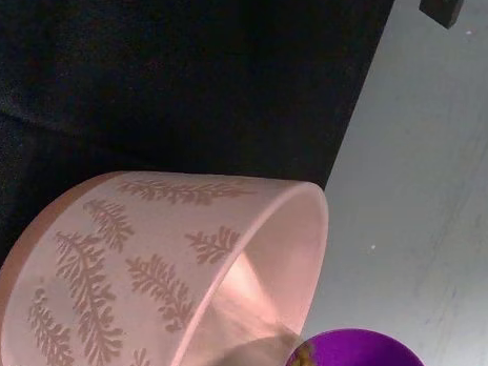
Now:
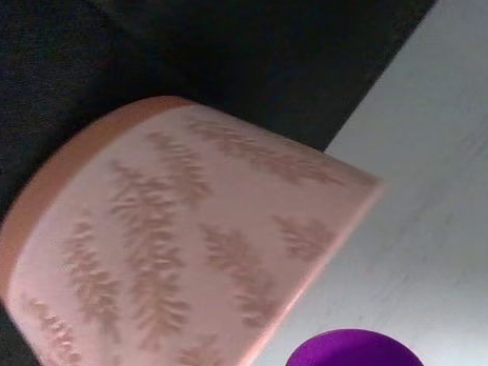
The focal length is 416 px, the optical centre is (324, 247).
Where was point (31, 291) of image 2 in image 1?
[15, 362]
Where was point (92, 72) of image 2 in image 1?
[26, 167]
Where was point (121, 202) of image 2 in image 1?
[64, 263]
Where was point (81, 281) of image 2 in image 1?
[44, 338]
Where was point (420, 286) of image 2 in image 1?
[472, 296]
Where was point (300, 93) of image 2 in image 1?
[261, 142]
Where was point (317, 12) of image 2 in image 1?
[242, 68]
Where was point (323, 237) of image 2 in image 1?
[228, 239]
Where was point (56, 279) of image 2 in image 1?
[27, 343]
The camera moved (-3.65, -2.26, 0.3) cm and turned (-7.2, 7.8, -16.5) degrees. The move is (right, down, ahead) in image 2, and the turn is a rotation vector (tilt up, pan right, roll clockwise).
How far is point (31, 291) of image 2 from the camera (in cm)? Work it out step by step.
Same point in image 1: (15, 362)
Lens distortion: small
Corrected for the turn = (15, 362) rotated by (7.2, -7.8, 16.5) degrees = (-93, 209)
Parallax in x = -93 - 31 = -124 px
Pixels from centre = -93 - 324 = -417 px
Depth = (focal length * move right - pixels from centre * move ahead) / parallax = (416 * (-3.65) - (-417) * 0.3) / (-124) = (-1518.4 - (-125.1)) / (-124) = -1393.3 / (-124) = 11.2 cm
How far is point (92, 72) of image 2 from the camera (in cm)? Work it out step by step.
Same point in image 1: (26, 167)
Lens distortion: small
Corrected for the turn = (26, 167) rotated by (7.2, -7.8, 16.5) degrees = (-36, -7)
Parallax in x = -36 - 92 = -128 px
Pixels from centre = -36 - 324 = -360 px
Depth = (focal length * move right - pixels from centre * move ahead) / parallax = (416 * (-3.65) - (-360) * 0.3) / (-128) = (-1518.4 - (-108)) / (-128) = -1410.4 / (-128) = 11.0 cm
